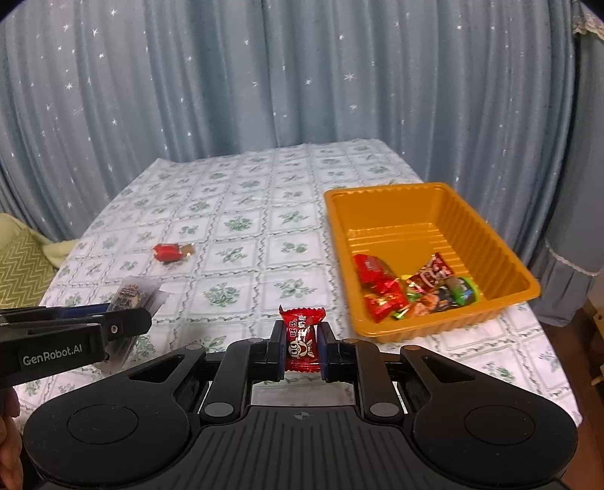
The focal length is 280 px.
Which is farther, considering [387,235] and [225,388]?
[387,235]

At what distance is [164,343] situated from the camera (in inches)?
12.31

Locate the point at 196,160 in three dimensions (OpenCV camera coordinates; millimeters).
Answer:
(-363, -357, 910)

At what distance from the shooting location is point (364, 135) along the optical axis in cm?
84.7

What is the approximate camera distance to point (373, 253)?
0.40 metres

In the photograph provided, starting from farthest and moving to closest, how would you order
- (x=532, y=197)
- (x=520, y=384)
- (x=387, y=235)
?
(x=532, y=197) → (x=387, y=235) → (x=520, y=384)

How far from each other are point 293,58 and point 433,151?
60.7 cm

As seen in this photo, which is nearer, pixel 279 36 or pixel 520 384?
pixel 520 384

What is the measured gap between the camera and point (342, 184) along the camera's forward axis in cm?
58.3

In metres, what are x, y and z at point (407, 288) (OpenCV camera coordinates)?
(0.130, 0.033, 0.327)

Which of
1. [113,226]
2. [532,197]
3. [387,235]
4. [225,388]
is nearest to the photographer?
[225,388]

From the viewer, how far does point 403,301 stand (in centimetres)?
30.6

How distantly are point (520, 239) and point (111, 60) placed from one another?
1.90 meters

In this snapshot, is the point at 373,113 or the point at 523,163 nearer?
the point at 373,113

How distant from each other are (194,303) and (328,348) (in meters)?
0.30

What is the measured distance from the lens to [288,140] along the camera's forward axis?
0.87 m

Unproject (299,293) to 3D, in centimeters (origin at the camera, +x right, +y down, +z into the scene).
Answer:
(0.0, 4.0, 36.0)

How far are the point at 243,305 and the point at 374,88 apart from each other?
2.532ft

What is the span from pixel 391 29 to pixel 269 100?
0.48 meters

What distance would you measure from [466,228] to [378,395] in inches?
14.83

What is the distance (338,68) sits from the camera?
72.1 cm

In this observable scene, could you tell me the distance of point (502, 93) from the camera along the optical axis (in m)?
0.76

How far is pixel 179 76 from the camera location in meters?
0.71
